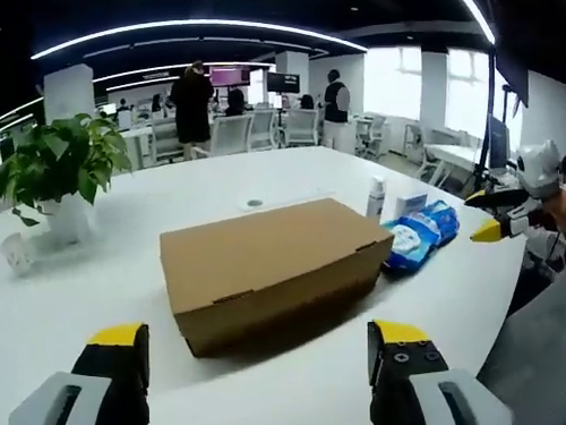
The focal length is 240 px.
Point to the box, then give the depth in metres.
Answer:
(268,268), 0.251 metres

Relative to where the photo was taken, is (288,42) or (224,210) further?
(288,42)

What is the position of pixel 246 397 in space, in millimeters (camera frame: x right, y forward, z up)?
(-33, 192, -191)

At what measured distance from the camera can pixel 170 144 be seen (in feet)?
9.242

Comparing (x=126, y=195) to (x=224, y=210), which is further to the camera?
(x=126, y=195)

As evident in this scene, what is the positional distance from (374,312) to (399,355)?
257mm

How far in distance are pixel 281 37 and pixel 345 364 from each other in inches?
253.29

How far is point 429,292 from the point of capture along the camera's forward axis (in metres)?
0.327

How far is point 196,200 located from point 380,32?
210.79 inches

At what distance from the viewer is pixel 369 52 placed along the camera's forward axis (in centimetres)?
482.2

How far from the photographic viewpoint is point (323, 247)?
286 mm

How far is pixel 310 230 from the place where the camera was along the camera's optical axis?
0.320m

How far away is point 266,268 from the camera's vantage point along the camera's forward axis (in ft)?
0.823

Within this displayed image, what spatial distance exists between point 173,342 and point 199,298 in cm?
10.5

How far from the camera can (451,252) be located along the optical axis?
427 mm

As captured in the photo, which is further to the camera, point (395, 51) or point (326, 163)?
point (395, 51)

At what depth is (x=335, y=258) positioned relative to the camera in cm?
26.5

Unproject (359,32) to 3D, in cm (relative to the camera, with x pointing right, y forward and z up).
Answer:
(181.3, 402.4, 399.3)
